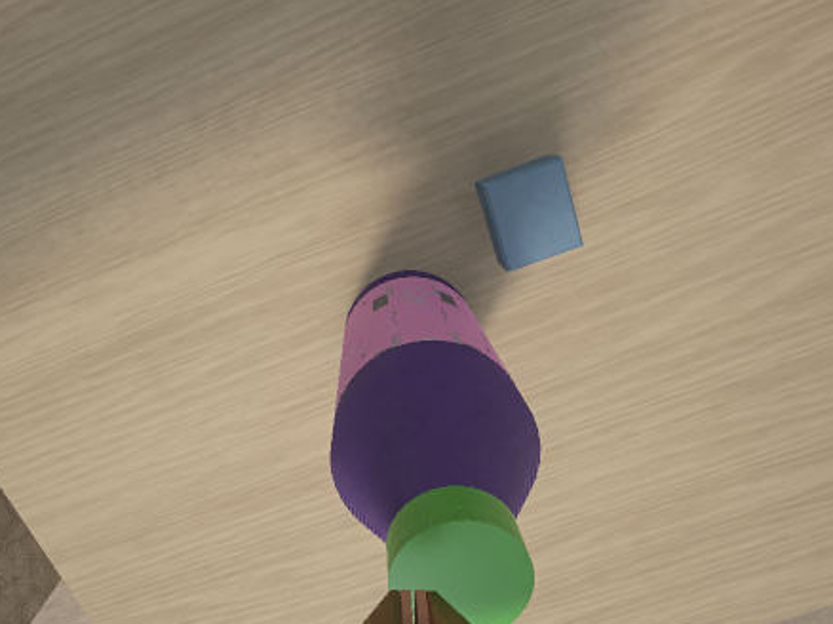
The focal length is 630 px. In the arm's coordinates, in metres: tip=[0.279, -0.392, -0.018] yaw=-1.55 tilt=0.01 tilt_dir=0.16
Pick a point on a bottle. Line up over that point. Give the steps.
Bottle: pixel (436, 448)
Spot straight below the gripper: (409, 570)
Error right in the picture ≈ 0.008 m
Error up in the picture ≈ 0.014 m
Picture right, in the arm's axes = (cos(yaw), sin(yaw)) = (cos(-1.55), sin(-1.55)) = (0.021, -1.000)
Picture up, in the arm's axes = (-sin(yaw), cos(yaw)) = (1.000, 0.021)
Move = error right × picture right + error up × picture up = 0.008 × (0.021, -1.000) + 0.014 × (1.000, 0.021) = (0.014, -0.008) m
New position = tip + move = (0.279, -0.392) + (0.014, -0.008) = (0.293, -0.400) m
Distance to move = √(0.014² + (-0.008)²) = 0.016 m
Already lined up (within 0.02 m)? 0.016 < 0.02, so yes
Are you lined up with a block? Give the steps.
Block: pixel (529, 212)
Spot straight below the gripper: (409, 570)
Error right in the picture ≈ 0.056 m
Error up in the picture ≈ 0.055 m
Picture right, in the arm's axes = (cos(yaw), sin(yaw)) = (cos(-1.55), sin(-1.55)) = (0.021, -1.000)
Picture up, in the arm's axes = (-sin(yaw), cos(yaw)) = (1.000, 0.021)
Move = error right × picture right + error up × picture up = 0.056 × (0.021, -1.000) + 0.055 × (1.000, 0.021) = (0.056, -0.055) m
New position = tip + move = (0.279, -0.392) + (0.056, -0.055) = (0.335, -0.447) m
Distance to move = √(0.056² + (-0.055)²) = 0.078 m
Lined up (within 0.02 m)? 0.078 ≥ 0.02, so no
